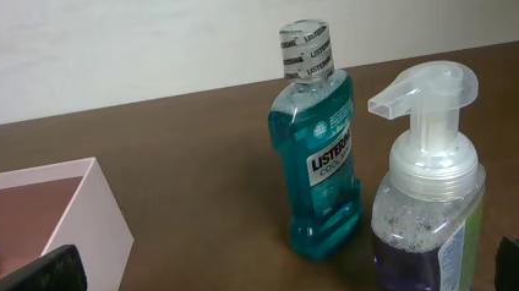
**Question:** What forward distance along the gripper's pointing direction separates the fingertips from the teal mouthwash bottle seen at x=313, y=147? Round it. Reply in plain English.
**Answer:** Only counting the approach direction, the teal mouthwash bottle seen at x=313, y=147 is forward of the fingertip plane by 6 inches.

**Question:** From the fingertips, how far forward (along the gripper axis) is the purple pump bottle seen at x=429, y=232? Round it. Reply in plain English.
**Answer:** In the pointing direction, the distance still to close between the jaws and the purple pump bottle seen at x=429, y=232 is 3 inches.

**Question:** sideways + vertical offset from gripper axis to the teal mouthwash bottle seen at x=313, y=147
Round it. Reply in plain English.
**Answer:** Aligning the claw with the teal mouthwash bottle seen at x=313, y=147 in the end effector's frame takes 1 inch to the right and 2 inches down.

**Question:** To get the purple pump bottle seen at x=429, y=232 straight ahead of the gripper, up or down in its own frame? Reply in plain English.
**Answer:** For pointing at the purple pump bottle seen at x=429, y=232, the required vertical shift in gripper coordinates is down.

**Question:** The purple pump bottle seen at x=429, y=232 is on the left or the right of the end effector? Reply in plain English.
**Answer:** With respect to the fingers, the purple pump bottle seen at x=429, y=232 is located on the right.

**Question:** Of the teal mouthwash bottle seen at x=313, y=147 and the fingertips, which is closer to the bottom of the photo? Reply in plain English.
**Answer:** The fingertips are closer to the bottom edge than the teal mouthwash bottle seen at x=313, y=147.

